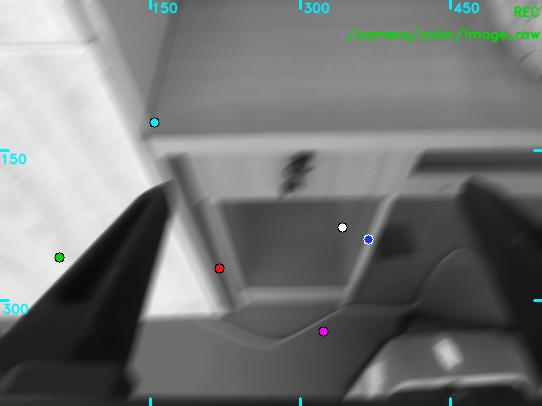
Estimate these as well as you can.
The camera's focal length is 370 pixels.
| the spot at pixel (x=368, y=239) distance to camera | 69 cm |
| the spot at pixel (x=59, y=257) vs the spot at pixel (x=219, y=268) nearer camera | The spot at pixel (x=59, y=257) |
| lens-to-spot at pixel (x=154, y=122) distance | 42 cm |
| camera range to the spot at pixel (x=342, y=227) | 97 cm |
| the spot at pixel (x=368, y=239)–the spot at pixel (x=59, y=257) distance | 57 cm |
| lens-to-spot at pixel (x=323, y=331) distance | 99 cm |
